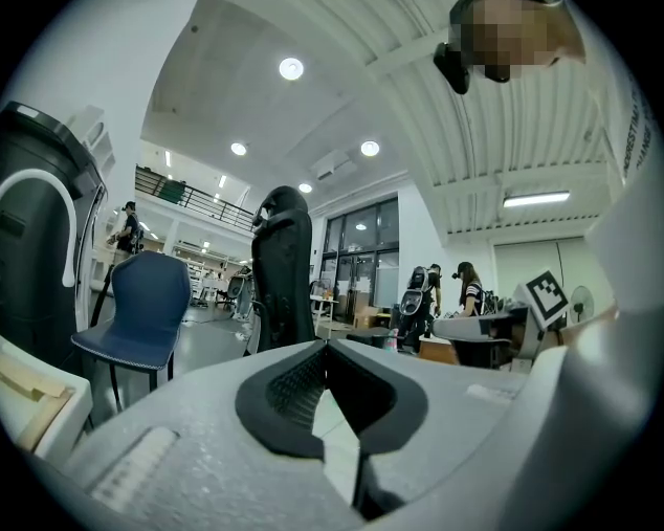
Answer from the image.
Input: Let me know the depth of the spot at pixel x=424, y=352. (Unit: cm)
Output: 124.3
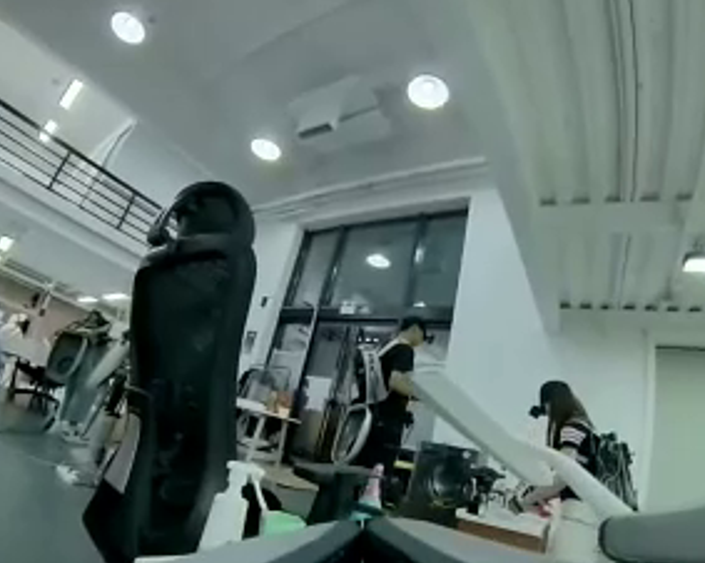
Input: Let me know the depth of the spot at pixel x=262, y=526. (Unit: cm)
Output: 48.3
